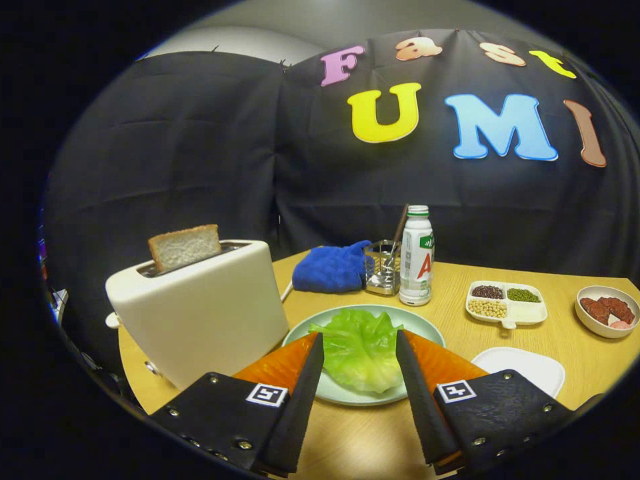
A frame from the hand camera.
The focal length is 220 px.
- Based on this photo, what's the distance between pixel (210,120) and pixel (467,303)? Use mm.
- Around 1174 millimetres.
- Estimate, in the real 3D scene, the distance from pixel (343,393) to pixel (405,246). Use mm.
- About 280 millimetres, straight-line.
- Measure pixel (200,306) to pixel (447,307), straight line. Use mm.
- I get 386 millimetres.
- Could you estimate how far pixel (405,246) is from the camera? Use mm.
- That's 354 millimetres.
